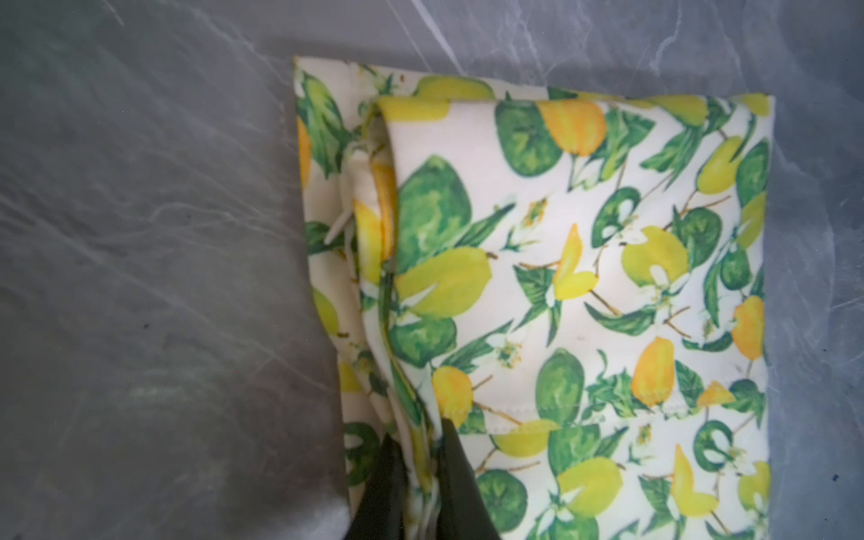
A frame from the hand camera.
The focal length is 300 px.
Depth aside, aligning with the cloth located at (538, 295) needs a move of 3.6 centimeters to the right and 3.7 centimeters up.
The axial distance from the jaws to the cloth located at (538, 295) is 1.8 centimeters.
